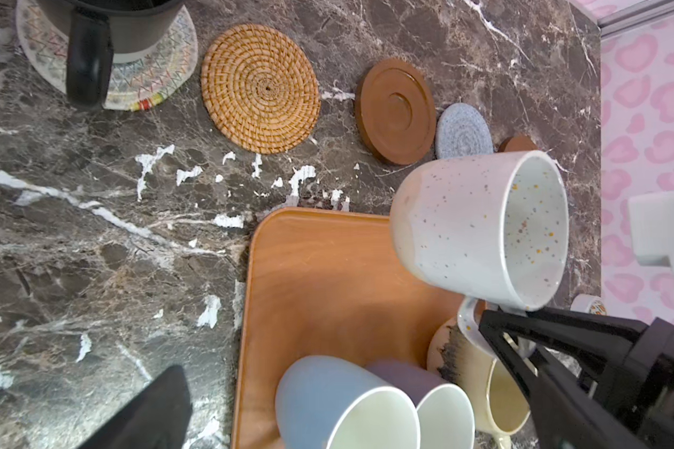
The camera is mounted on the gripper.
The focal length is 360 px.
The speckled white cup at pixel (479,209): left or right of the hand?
Right
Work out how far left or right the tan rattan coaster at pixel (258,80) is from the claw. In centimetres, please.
Left by 8.6 centimetres
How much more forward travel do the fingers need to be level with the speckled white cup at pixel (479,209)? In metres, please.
0.111 metres
